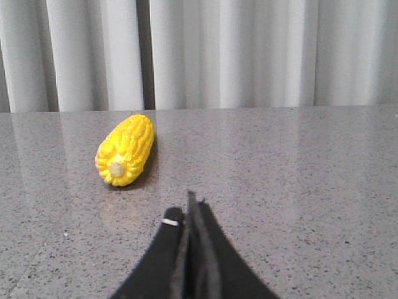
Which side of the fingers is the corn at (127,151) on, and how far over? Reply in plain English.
The lateral move that lines the hand up with the corn at (127,151) is 5.9 centimetres left.
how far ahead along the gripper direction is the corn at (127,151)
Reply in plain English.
Only counting the approach direction, the corn at (127,151) is forward of the fingertip plane by 28.0 centimetres.
